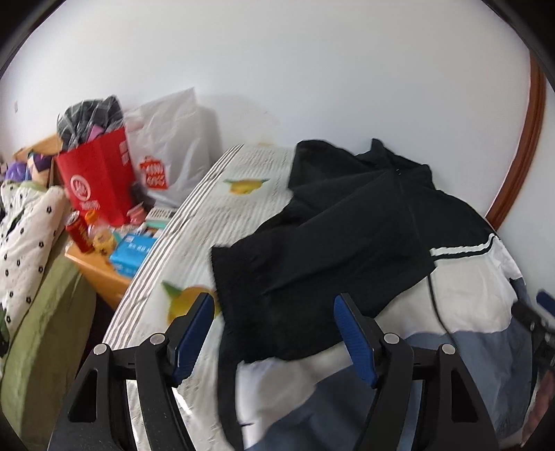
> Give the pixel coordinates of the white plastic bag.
column 173, row 152
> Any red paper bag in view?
yes
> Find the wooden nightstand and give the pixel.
column 101, row 274
